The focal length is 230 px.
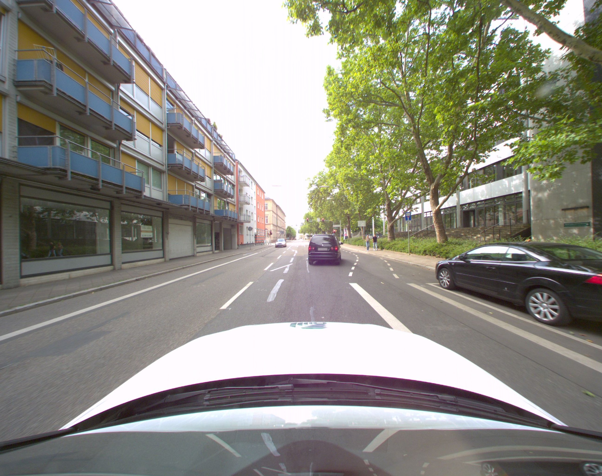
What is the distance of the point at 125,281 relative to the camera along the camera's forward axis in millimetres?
8694

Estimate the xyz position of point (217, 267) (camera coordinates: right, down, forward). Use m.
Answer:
(-4.93, 1.71, 12.60)

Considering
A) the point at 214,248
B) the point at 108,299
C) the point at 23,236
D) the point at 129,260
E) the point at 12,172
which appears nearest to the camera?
the point at 108,299

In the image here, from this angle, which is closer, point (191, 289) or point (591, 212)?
point (191, 289)

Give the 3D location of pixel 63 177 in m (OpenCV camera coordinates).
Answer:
(-8.01, -1.93, 7.48)

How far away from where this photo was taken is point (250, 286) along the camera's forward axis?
7279 mm

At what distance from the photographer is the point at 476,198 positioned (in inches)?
1074

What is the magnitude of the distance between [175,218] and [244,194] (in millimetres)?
19753

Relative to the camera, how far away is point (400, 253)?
61.7 ft

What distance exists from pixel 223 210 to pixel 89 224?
10.3 m

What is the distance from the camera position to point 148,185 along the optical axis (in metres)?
13.7

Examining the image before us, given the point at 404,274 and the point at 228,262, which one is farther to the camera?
the point at 228,262

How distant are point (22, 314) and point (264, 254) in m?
17.0

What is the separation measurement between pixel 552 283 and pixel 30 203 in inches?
615

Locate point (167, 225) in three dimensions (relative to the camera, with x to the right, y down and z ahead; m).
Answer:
(-9.36, -0.73, 15.26)

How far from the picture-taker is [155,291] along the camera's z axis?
705 centimetres

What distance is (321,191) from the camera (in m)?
38.0

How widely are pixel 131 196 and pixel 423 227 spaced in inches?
1306

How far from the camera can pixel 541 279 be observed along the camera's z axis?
4.04 meters

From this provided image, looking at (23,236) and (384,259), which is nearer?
(23,236)

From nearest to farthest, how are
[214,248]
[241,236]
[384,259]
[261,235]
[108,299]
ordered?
1. [108,299]
2. [384,259]
3. [214,248]
4. [241,236]
5. [261,235]

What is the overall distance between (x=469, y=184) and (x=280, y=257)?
1057 inches

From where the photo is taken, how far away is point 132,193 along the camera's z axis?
34.0 feet
